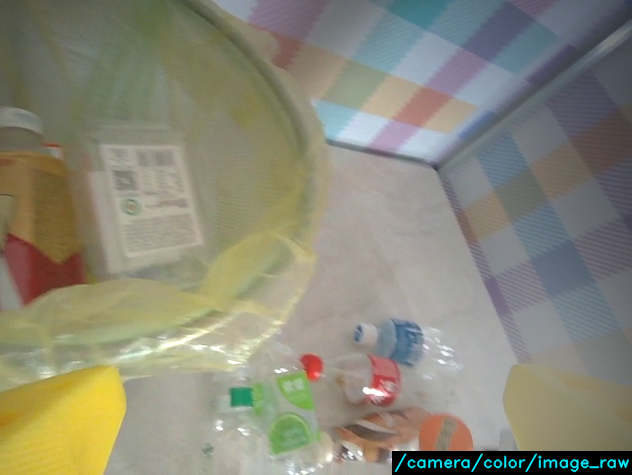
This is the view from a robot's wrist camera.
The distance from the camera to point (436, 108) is 77.4 cm.
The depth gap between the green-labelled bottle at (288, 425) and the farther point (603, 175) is 31.0 cm.
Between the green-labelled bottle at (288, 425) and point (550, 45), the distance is 76.9 cm.
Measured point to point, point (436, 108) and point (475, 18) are 19.6 cm apart.
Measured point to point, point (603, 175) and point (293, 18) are 61.8 cm apart.
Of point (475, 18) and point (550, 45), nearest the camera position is point (475, 18).
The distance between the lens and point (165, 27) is 28.4 cm.
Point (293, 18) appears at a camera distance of 51.5 cm.
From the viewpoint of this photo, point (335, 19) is 53.4 cm away.
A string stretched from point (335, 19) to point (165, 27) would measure 32.4 cm.
